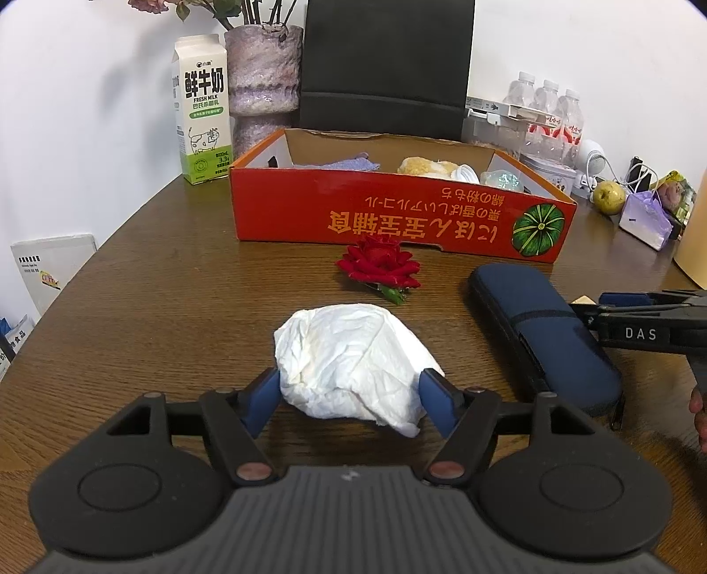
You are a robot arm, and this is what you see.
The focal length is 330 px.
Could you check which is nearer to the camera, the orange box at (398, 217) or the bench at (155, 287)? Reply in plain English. Should be the bench.
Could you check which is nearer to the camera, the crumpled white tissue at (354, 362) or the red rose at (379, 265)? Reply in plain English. Should be the crumpled white tissue.
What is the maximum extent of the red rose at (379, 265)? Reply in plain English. About 2.1in, I think.
